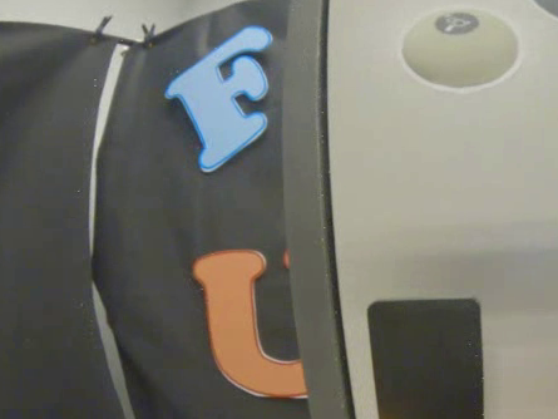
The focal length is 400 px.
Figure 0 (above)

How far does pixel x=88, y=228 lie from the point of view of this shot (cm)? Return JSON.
{"result_cm": 92.0}
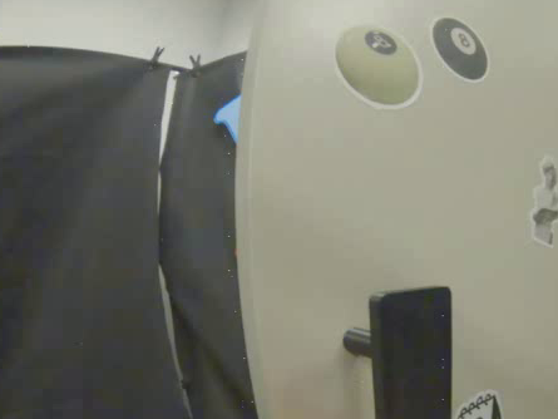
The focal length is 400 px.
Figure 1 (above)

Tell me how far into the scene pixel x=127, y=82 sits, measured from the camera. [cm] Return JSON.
{"result_cm": 125.2}
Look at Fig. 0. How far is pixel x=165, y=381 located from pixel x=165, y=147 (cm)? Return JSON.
{"result_cm": 60.9}
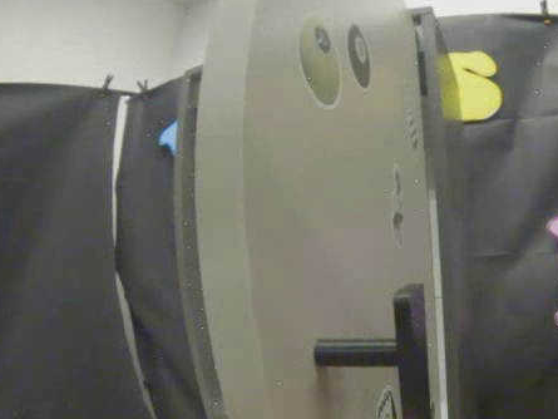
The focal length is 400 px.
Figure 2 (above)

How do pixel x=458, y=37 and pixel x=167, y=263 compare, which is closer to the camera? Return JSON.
{"result": "pixel x=458, y=37"}
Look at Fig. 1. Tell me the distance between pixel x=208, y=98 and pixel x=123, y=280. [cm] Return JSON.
{"result_cm": 69.6}
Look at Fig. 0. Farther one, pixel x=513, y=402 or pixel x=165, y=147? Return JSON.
{"result": "pixel x=165, y=147"}
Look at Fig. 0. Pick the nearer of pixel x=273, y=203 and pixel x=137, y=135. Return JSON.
{"result": "pixel x=273, y=203"}
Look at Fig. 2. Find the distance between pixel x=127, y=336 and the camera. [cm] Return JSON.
{"result_cm": 126.4}
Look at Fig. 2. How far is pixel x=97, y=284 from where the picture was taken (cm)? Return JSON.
{"result_cm": 124.7}
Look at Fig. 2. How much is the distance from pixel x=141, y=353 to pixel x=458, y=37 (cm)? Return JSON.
{"result_cm": 149.1}
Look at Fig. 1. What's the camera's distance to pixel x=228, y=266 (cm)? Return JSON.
{"result_cm": 111.4}
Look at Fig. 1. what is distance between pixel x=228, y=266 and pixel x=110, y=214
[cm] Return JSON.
{"result_cm": 42.2}
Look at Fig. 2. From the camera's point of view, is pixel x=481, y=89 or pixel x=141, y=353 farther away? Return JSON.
{"result": "pixel x=141, y=353"}
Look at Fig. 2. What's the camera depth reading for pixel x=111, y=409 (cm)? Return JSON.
{"result_cm": 111.2}
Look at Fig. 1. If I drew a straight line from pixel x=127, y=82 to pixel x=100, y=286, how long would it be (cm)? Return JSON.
{"result_cm": 75.2}
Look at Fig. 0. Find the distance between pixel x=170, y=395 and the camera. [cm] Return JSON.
{"result_cm": 80.5}
